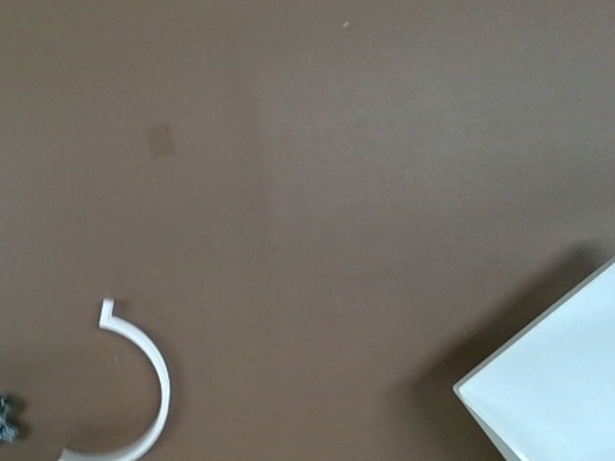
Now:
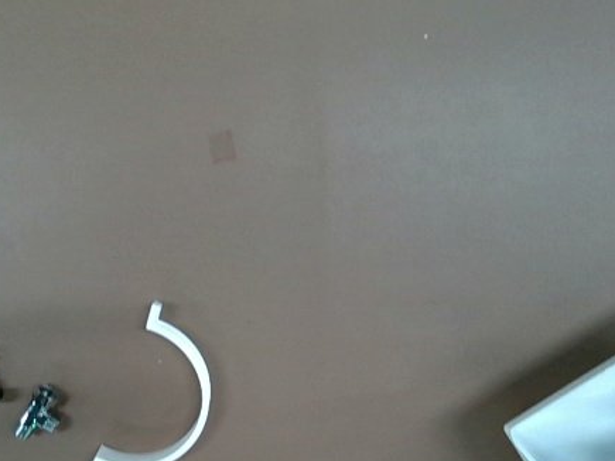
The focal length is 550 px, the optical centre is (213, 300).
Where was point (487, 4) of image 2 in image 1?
out of view
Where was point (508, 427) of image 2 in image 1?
[457, 388]
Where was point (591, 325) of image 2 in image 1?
[523, 286]
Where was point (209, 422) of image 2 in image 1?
[171, 414]
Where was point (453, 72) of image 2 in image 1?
[373, 57]
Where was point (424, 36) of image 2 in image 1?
[344, 23]
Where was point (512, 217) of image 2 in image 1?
[441, 189]
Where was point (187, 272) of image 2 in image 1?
[136, 266]
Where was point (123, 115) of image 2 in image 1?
[59, 115]
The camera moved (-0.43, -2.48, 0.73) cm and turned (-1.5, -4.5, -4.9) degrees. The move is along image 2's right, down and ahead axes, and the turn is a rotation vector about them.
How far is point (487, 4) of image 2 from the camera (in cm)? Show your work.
In image 1: out of view, so can't triangulate
Estimated depth ≈ 50.5 cm
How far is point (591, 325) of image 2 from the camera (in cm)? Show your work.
In image 1: (523, 286)
Lens distortion: small
Corrected for the turn = (523, 286) rotated by (1.5, 4.5, 4.9) degrees = (583, 300)
Shift in y = 300 − 325 = -25 px
Pixels from centre = 300 − 300 = 0 px
Depth = (focal length × move down − pixels from centre × move ahead) ÷ shift = (550 × (-2.48) − 0 × 0.73) ÷ (-25) = (-1364 − 0) ÷ (-25) = -1364 ÷ (-25) = 54.6 cm
